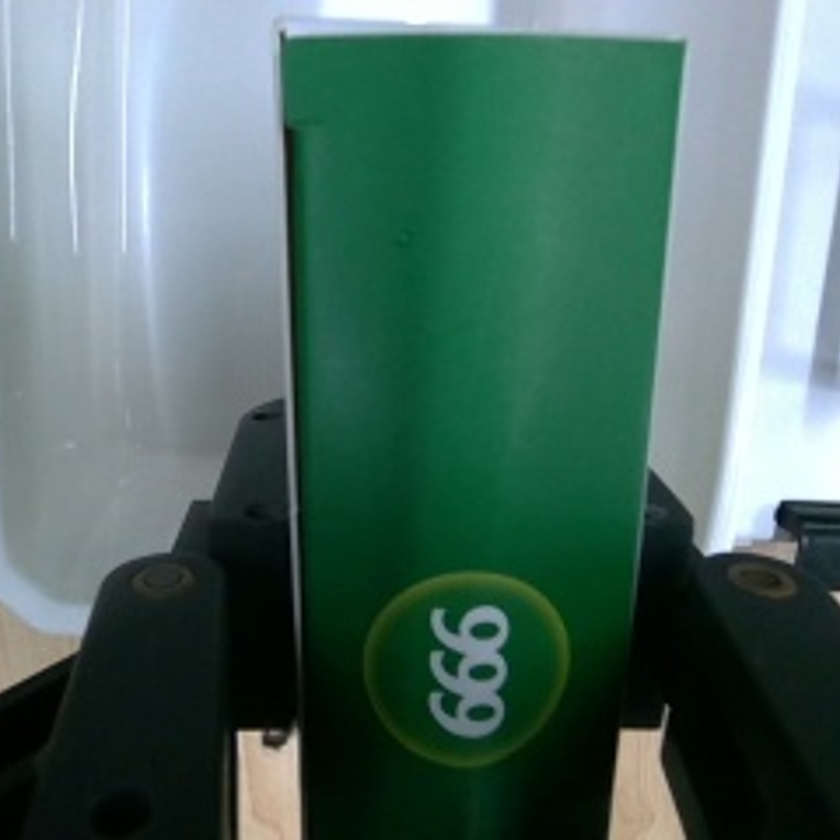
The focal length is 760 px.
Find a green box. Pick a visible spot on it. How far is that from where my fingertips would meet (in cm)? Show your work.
Where the fingertips would meet: pixel (415, 463), depth ≈ 11.2 cm
Green box: pixel (484, 145), depth ≈ 5.9 cm
Forward = object depth - fingertip depth = 5.9 - 11.2 = -5.3 cm
Right of the fingertips ≈ 0.1 cm
Down from the fingertips ≈ -2.8 cm
Straight-line distance = √(forward² + right² + down²) = √((-5.3)² + 0.1² + (-2.8)²) = 6.0 cm
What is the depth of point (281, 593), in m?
0.080
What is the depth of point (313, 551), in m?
0.069
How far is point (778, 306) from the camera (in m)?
0.288
